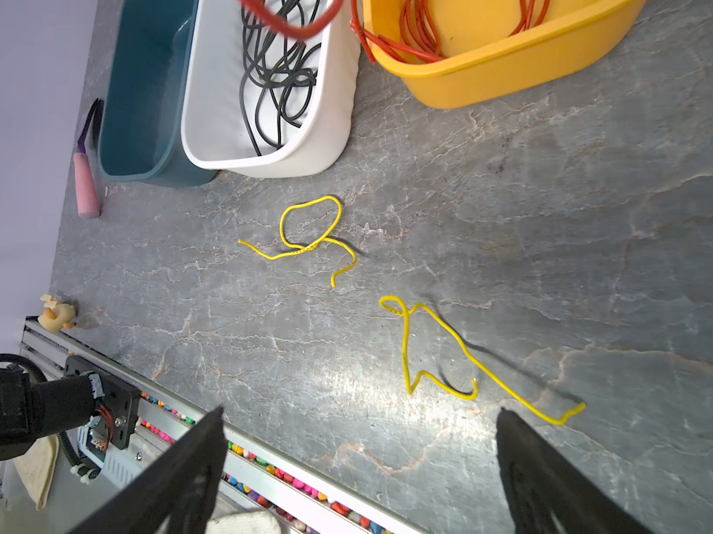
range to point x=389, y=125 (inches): 9.9
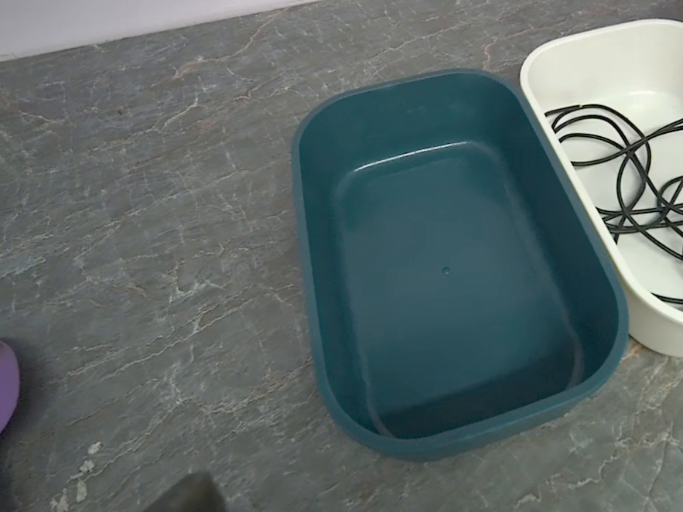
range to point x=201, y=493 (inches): 4.0
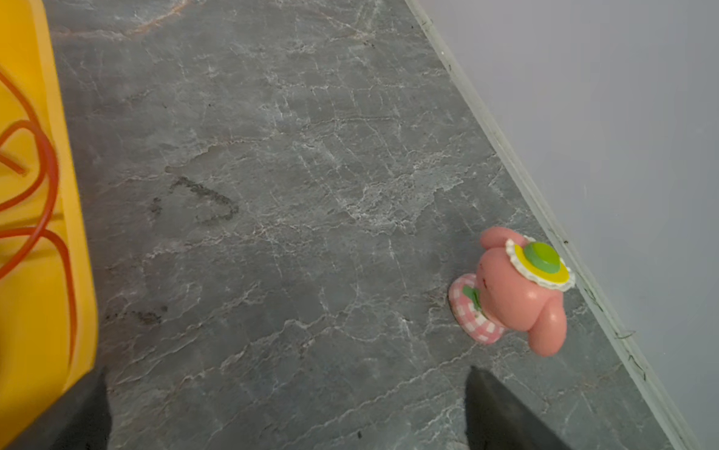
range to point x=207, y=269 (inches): 8.3
